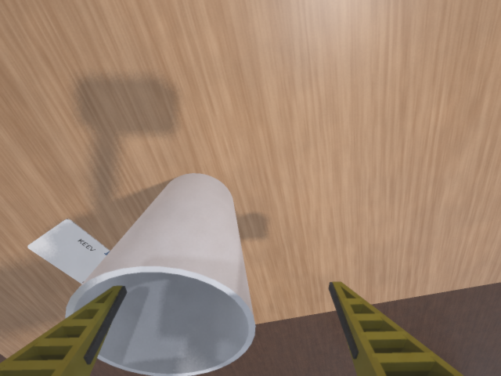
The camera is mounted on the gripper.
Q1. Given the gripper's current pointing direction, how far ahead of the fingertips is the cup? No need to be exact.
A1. Around 29 mm

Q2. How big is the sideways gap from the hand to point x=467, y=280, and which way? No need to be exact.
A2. Right: 236 mm

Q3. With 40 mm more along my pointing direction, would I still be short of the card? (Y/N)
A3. Y

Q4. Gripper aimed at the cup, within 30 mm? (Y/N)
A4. N

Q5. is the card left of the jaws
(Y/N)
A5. Y

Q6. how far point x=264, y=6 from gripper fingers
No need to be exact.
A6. Around 147 mm

